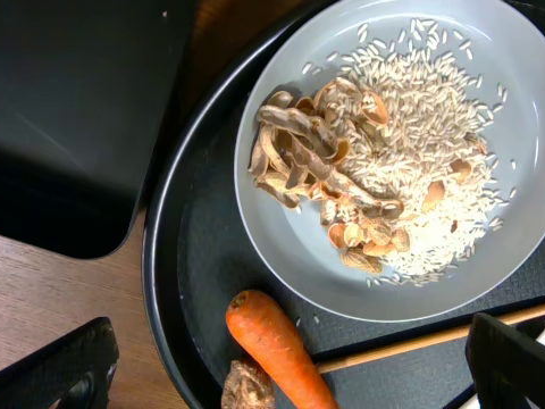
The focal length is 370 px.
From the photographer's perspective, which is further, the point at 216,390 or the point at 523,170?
the point at 216,390

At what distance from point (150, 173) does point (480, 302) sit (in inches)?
9.01

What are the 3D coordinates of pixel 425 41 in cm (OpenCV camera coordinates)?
(8.1, -8.6, 19.0)

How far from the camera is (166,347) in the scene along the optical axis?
0.762ft

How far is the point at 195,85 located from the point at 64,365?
163mm

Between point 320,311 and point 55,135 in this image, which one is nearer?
point 55,135

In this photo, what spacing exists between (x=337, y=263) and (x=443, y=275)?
70 millimetres

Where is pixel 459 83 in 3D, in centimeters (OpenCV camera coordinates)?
(10.3, -6.7, 19.6)

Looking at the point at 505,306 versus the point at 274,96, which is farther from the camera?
the point at 505,306

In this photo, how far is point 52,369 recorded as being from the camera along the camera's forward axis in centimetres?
7.3

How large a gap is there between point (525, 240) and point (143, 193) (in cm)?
22.7

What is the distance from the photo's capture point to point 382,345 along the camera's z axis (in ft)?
0.83

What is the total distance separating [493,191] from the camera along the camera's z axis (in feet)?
0.71

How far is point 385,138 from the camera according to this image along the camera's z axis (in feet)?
0.63

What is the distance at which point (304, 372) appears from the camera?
230 mm

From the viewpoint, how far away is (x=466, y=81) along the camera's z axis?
196 millimetres

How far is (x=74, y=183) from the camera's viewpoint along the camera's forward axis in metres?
0.22
